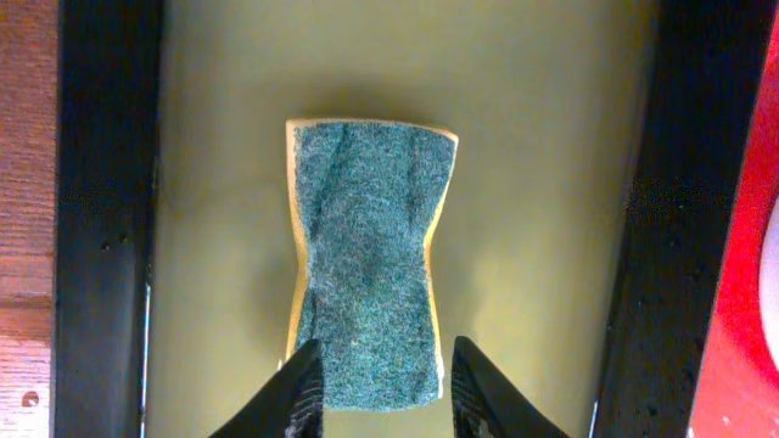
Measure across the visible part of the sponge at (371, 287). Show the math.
True span ≈ 9.0 cm
Endpoints: (371, 121), (371, 410)
Apparent span = 410 - 121 = 289 px
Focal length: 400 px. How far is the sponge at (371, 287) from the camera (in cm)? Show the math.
Depth = focal length × true span / apparent span = 400 × 9.0 / 289 = 12.5 cm
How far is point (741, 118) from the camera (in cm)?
11.4
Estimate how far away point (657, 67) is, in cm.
14.4
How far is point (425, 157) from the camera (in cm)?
12.0
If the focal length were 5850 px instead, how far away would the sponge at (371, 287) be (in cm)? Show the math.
Depth = focal length × true span / apparent span = 5850 × 9.0 / 289 = 182.2 cm
